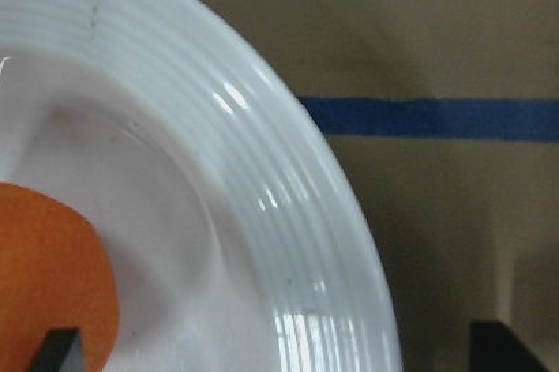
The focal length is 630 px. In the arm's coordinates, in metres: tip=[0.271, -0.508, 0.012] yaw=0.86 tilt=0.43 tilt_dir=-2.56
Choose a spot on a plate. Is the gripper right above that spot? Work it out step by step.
Plate: at (29, 59)
Where the gripper would land: (271, 338)
Gap right in the image: about -0.063 m
Gap up in the image: about 0.073 m
Image right, in the arm's axes = (cos(yaw), sin(yaw)) = (cos(0.86), sin(0.86)) = (0.652, 0.758)
Image up, in the arm's axes = (-sin(yaw), cos(yaw)) = (-0.758, 0.652)
Move = gap right * image right + gap up * image up = -0.063 * (0.652, 0.758) + 0.073 * (-0.758, 0.652) = (-0.096, 0.000) m
Goal = tip + move = (0.271, -0.508) + (-0.096, 0.000) = (0.175, -0.508) m
Length of the move = sqrt((-0.096)^2 + 0.000^2) = 0.096 m
Lined up (within 0.02 m)? 0.096 >= 0.02, so no
